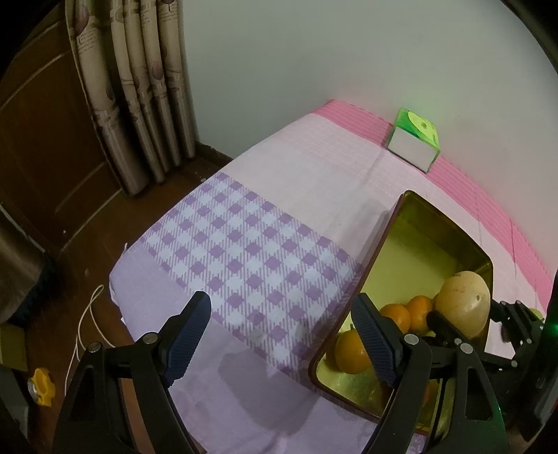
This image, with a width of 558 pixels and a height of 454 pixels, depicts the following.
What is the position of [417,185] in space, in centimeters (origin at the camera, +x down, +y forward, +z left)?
(-8.7, 30.5, -23.7)

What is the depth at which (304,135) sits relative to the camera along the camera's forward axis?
1.095ft

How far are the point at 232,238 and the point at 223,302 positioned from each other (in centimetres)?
6.9

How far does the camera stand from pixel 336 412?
13.9 centimetres

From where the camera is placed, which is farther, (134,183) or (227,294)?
(134,183)

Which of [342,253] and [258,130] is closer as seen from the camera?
[342,253]

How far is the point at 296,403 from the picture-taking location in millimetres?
144

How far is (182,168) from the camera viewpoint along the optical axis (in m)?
0.985

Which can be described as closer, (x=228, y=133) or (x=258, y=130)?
(x=258, y=130)

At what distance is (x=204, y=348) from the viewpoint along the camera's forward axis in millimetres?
163

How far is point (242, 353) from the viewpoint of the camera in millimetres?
164

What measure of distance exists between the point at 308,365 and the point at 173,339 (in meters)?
0.137

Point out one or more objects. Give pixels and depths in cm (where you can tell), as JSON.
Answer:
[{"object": "yellow knob", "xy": [42, 386]}, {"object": "held pear", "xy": [460, 307]}, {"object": "tin", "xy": [405, 224], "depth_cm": 25.3}, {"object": "purple checked cloth", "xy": [244, 251], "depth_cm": 21.6}, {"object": "oranges", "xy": [396, 316]}, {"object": "white cord", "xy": [79, 324]}]

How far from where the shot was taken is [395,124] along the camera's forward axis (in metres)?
0.304

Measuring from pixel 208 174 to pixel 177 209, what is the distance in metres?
0.822

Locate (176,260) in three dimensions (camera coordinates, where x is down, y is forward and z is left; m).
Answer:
(0.025, 0.202, 0.106)

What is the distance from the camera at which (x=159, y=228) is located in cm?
21.9

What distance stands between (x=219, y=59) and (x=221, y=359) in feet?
2.688
